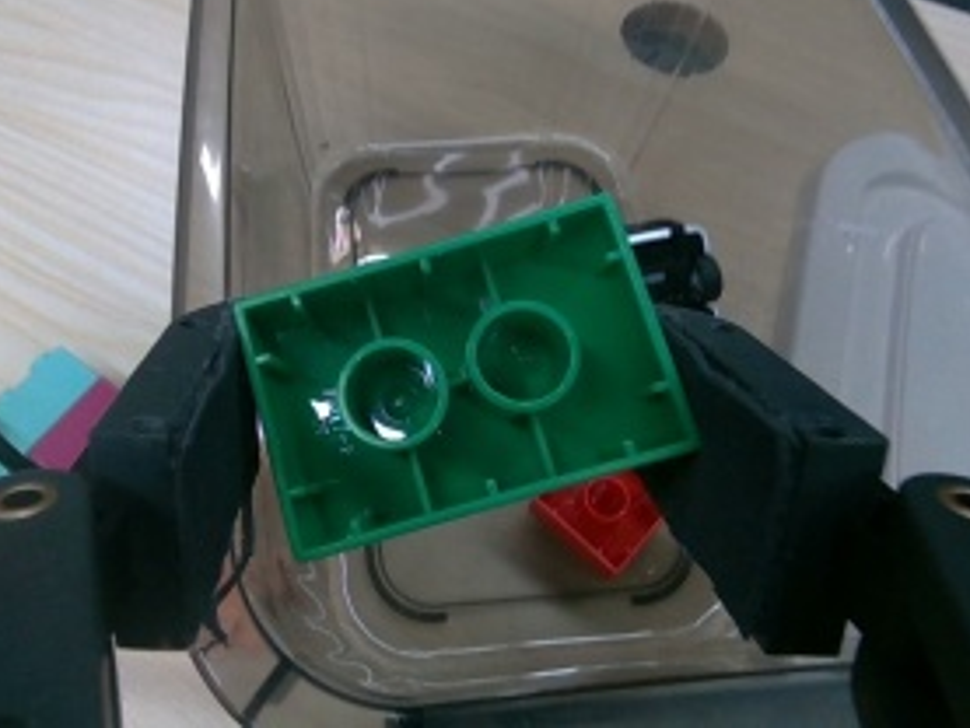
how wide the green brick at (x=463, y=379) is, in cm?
About 2.9 cm.
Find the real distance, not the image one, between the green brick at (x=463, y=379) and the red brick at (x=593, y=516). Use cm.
About 16.0 cm.
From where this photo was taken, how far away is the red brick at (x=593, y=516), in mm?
About 225 mm.
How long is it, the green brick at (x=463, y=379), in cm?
About 4.5 cm.
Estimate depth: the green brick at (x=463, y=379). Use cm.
About 8.5 cm.
